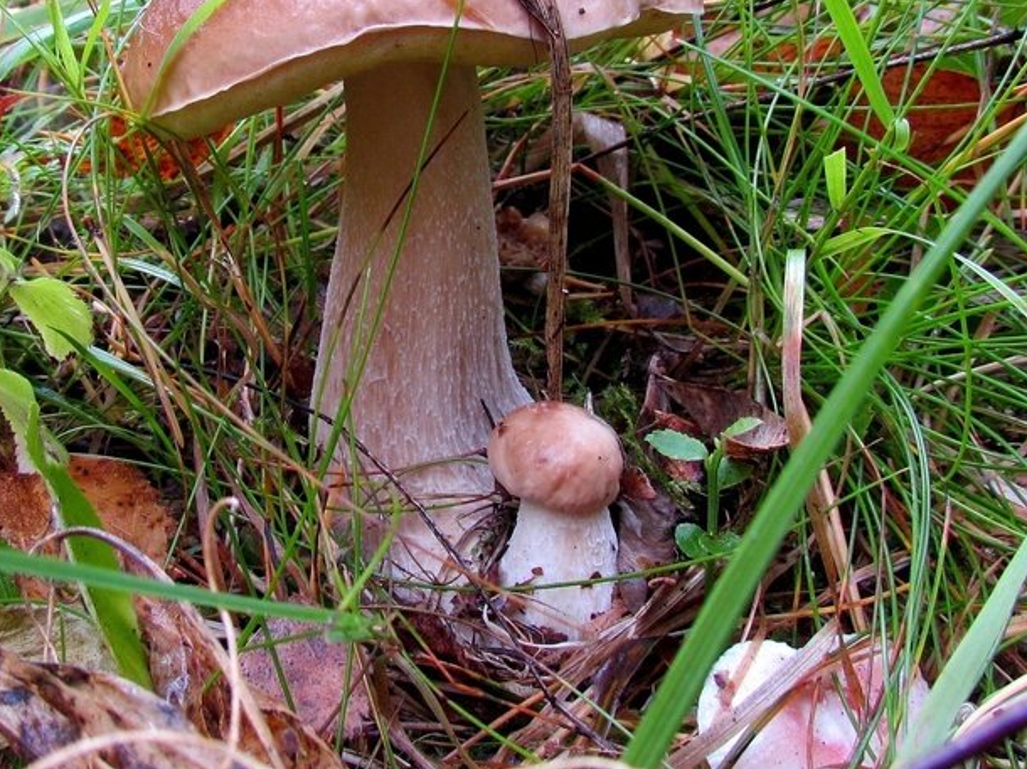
- the depth at the white mushroom base at (416, 325)? No need to be exact. Say it as you would aloud.
- twenty-seven centimetres
- real length of the white mushroom base at (416, 325)? No need to be exact. Say it as you would aloud.
- twelve centimetres
- How far should the jaws open to grab the white mushroom base at (416, 325)? No need to be exact. Say it as you would aloud.
- four centimetres
